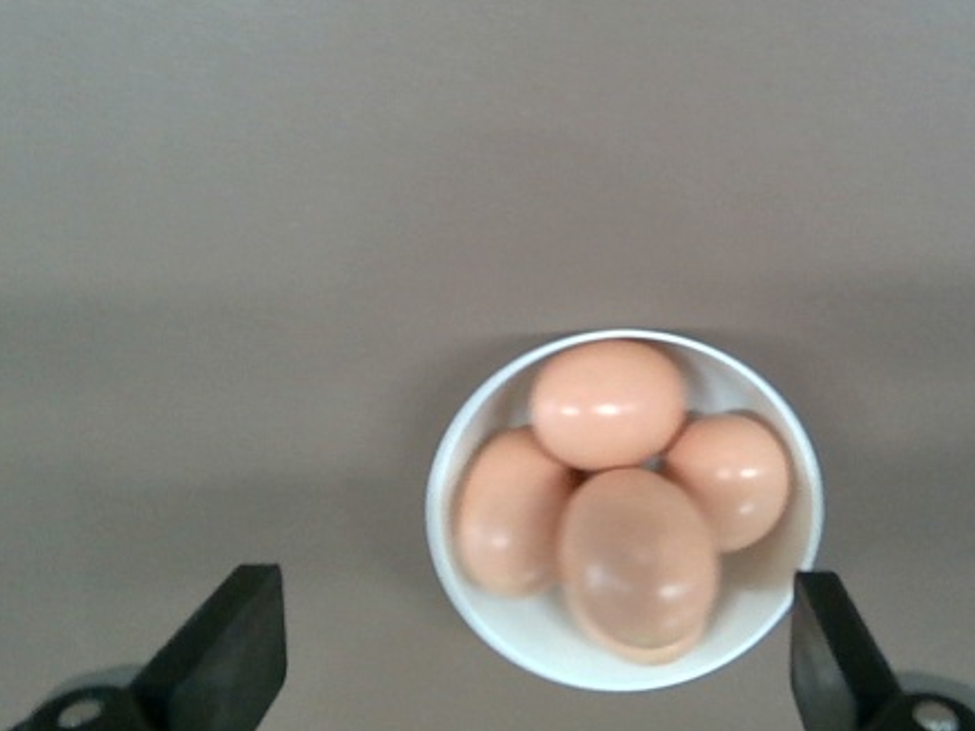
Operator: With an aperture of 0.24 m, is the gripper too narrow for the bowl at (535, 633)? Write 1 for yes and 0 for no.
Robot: 0
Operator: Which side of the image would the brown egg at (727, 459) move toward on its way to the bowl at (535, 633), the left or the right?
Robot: left
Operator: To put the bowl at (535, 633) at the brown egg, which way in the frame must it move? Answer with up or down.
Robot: up
